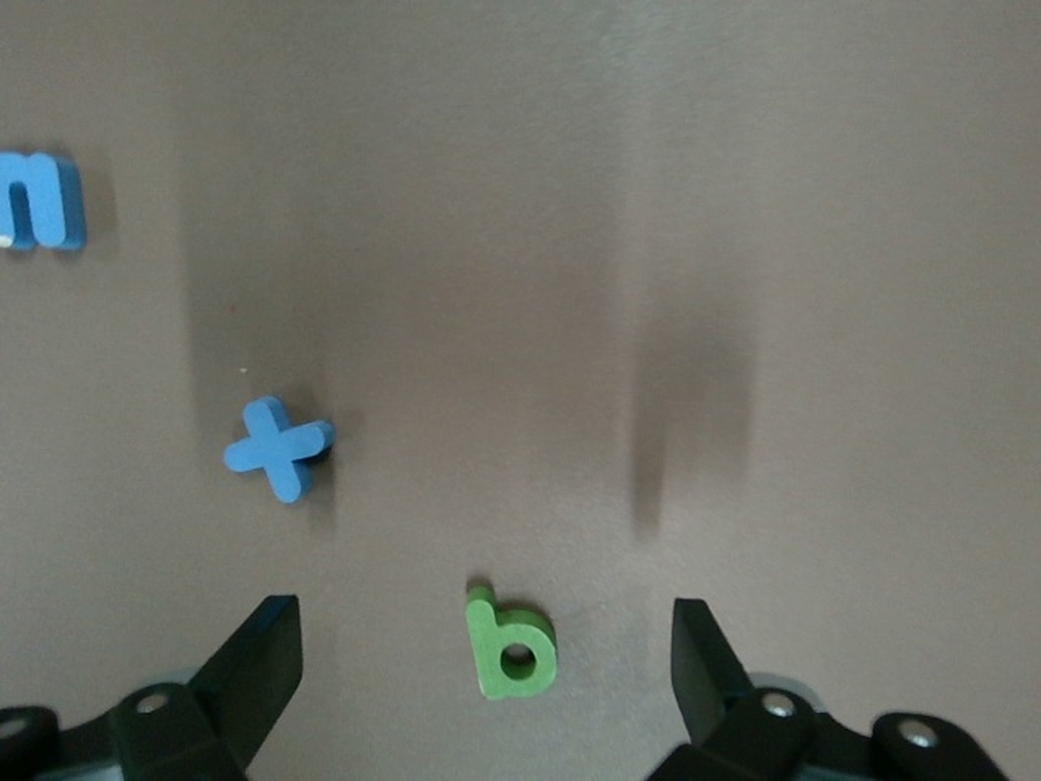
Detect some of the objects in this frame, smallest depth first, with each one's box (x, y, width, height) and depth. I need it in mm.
1. blue letter n: [0, 151, 86, 98]; 166 mm
2. blue plus sign: [224, 397, 111, 107]; 174 mm
3. green letter b: [467, 586, 89, 114]; 181 mm

